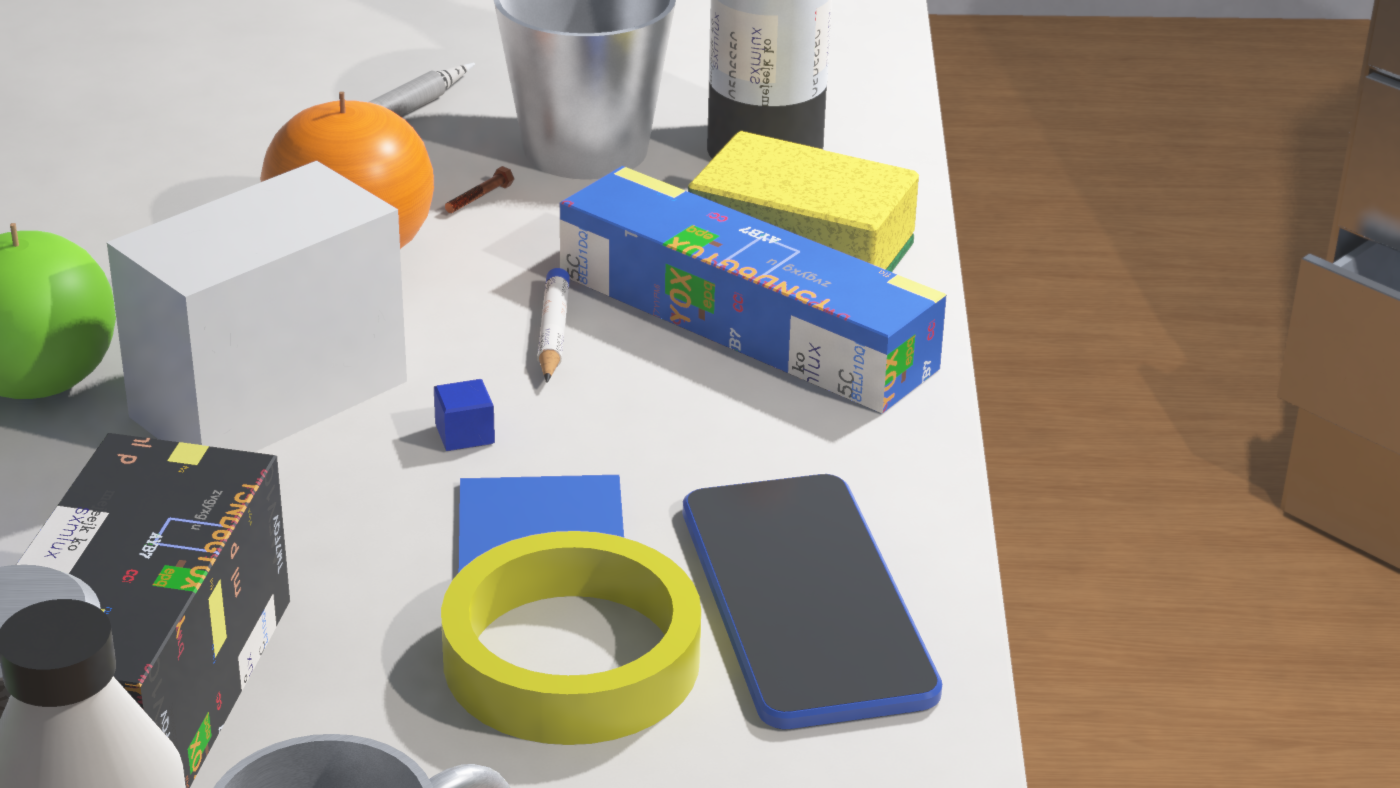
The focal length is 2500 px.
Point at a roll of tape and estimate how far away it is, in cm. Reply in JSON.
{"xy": [571, 696], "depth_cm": 88.9}
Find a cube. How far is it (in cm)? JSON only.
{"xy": [464, 414], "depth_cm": 104.5}
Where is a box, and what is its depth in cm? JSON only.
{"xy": [754, 287], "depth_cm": 109.8}
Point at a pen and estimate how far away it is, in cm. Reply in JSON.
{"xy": [553, 321], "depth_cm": 112.1}
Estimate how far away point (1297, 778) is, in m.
2.04
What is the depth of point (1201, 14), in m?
3.25
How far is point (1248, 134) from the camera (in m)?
2.98
